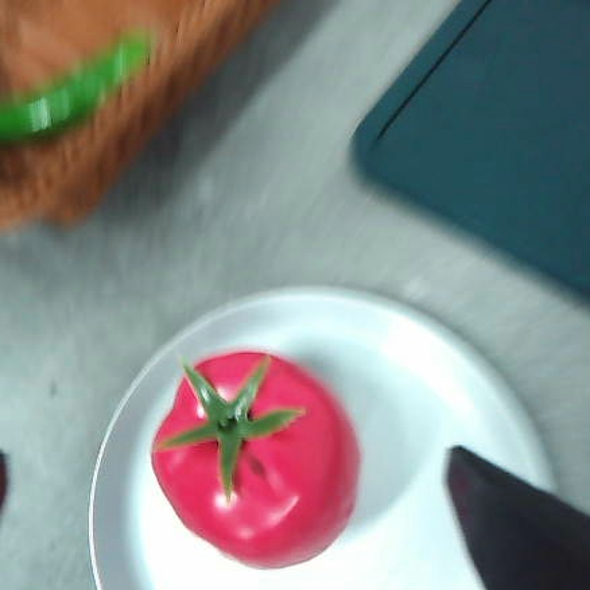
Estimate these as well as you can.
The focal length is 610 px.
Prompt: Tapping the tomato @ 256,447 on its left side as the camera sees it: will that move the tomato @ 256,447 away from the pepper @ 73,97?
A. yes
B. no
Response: A.

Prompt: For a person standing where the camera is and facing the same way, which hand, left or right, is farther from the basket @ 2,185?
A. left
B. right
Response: B.

